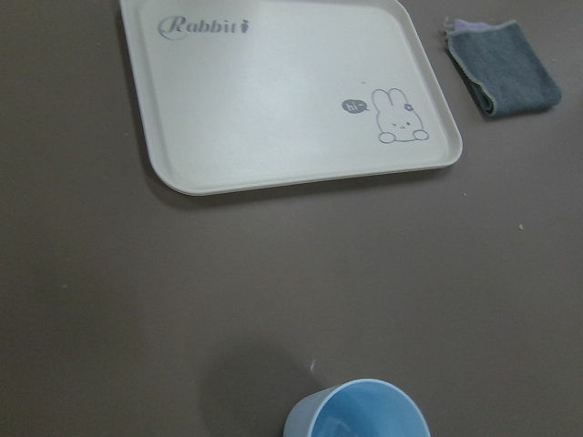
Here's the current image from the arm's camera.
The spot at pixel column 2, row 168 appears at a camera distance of 33 centimetres.
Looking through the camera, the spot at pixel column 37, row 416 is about 28 centimetres away.
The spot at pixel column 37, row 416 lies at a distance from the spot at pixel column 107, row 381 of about 5 centimetres.
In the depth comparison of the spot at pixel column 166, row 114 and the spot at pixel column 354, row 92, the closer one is the spot at pixel column 166, row 114.
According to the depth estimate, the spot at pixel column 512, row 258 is 43 centimetres from the camera.
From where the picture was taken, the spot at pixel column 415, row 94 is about 47 centimetres away.
